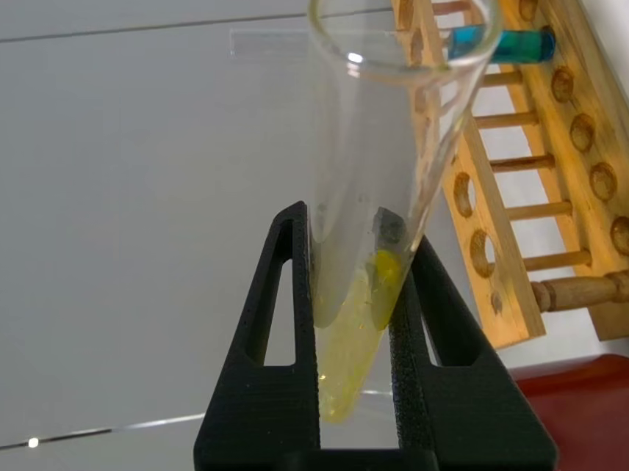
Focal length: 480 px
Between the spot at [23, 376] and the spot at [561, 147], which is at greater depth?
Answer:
It would be the spot at [23, 376].
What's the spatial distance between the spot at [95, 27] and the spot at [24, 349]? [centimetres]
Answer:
About 34.3 centimeters apart.
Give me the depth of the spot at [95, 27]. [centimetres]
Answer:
About 50.7 centimeters.
